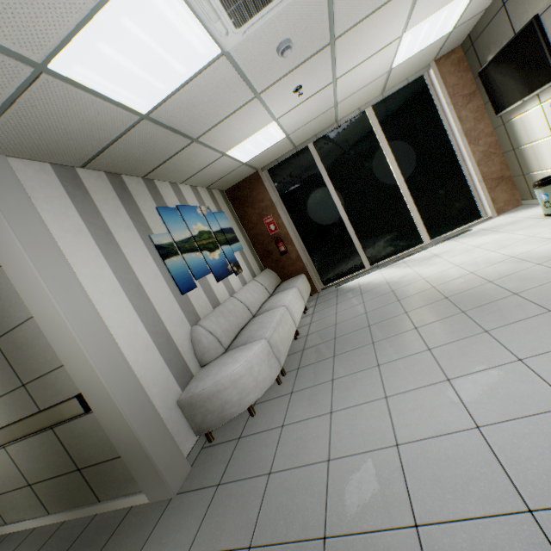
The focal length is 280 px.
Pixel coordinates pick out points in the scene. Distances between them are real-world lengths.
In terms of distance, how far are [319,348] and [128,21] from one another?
3.71 meters

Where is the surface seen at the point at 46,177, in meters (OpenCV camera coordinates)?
(-2.21, -0.94, 2.65)

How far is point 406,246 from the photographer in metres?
6.36

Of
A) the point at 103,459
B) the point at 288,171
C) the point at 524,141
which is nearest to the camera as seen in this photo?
the point at 103,459

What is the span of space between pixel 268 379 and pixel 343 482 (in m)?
1.46

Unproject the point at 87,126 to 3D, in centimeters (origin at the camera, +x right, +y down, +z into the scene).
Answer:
(-171, -136, 250)

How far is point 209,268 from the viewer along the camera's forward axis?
15.2 ft

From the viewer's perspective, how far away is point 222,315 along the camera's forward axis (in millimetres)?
4043

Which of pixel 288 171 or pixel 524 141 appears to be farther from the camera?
pixel 288 171

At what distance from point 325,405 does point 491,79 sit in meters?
5.87

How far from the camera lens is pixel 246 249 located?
655 cm

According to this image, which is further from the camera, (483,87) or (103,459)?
(483,87)

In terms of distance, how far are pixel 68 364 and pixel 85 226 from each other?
4.44 feet

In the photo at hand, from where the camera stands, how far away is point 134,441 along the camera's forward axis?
7.79ft

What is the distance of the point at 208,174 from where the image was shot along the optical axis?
5188mm

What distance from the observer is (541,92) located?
3979 mm

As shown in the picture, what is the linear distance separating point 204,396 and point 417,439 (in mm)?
1949

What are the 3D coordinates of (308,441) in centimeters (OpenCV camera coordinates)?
(27, 137, 228)

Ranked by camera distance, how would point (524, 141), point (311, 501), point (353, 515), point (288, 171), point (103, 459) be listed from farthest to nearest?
point (288, 171) > point (524, 141) > point (103, 459) > point (311, 501) > point (353, 515)

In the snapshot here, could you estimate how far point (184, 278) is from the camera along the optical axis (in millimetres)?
3883

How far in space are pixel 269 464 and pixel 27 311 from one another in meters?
2.41

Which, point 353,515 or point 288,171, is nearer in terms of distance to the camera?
point 353,515

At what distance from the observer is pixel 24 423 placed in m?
2.63
